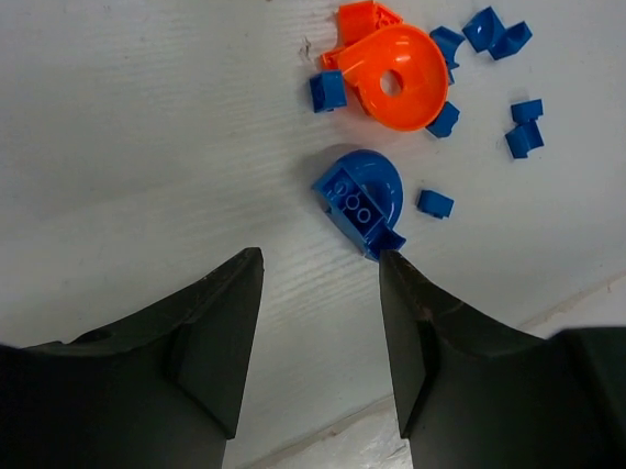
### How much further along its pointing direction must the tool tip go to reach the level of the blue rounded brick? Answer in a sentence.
In the pointing direction, the distance still to close between the jaws and the blue rounded brick is 44 mm.

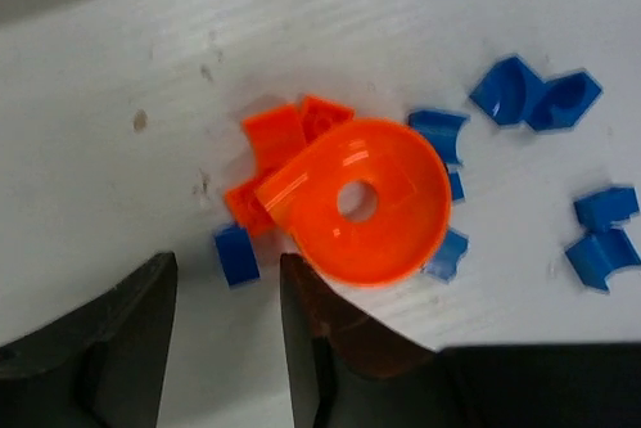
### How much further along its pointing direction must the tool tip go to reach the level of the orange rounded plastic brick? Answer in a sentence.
In the pointing direction, the distance still to close between the jaws and the orange rounded plastic brick is 8 mm.

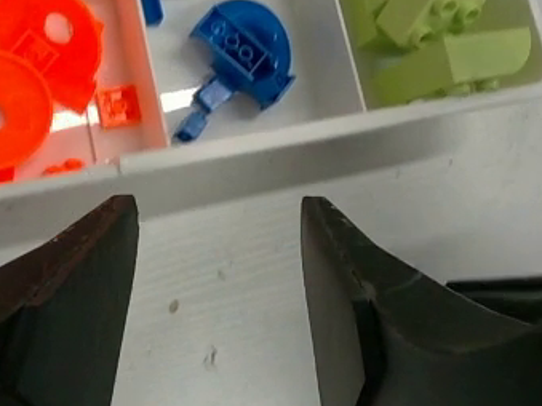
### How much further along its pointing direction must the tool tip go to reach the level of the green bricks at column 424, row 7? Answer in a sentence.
In the pointing direction, the distance still to close between the jaws and the green bricks at column 424, row 7 is 122 mm.

